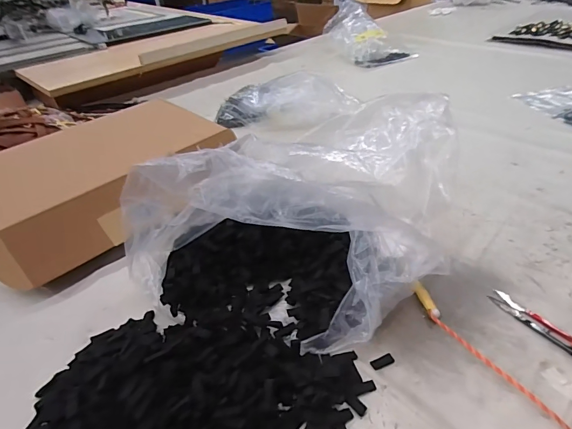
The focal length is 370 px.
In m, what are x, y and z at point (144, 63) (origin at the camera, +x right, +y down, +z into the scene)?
(-0.406, -0.436, 1.108)

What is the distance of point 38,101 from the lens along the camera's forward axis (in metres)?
1.176

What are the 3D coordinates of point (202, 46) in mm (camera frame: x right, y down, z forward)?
(-277, -562, 1274)

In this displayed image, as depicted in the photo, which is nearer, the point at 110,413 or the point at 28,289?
the point at 110,413

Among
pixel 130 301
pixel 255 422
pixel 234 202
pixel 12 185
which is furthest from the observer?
pixel 12 185

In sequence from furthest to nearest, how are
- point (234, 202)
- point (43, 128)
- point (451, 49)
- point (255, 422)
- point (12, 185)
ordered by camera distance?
point (451, 49)
point (43, 128)
point (12, 185)
point (234, 202)
point (255, 422)

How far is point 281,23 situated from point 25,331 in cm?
124.6

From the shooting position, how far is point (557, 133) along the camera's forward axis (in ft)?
2.501

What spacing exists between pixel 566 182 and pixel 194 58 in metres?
1.114

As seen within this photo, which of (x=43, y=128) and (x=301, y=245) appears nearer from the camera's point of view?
(x=301, y=245)

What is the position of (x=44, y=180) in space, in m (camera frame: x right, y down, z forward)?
(-0.395, -0.056, 0.642)

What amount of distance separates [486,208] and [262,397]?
45.6cm

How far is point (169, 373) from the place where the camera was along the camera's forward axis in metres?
0.355

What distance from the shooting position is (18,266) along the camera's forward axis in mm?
473

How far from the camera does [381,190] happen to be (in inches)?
18.85

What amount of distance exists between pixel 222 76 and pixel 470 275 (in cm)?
106.7

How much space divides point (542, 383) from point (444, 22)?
1889mm

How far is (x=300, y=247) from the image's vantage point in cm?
49.8

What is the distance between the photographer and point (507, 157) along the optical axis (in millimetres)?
709

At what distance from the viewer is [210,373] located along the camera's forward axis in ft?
1.169

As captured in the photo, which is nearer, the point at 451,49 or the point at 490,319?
the point at 490,319

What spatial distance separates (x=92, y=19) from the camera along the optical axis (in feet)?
4.581

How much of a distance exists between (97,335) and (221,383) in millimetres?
175
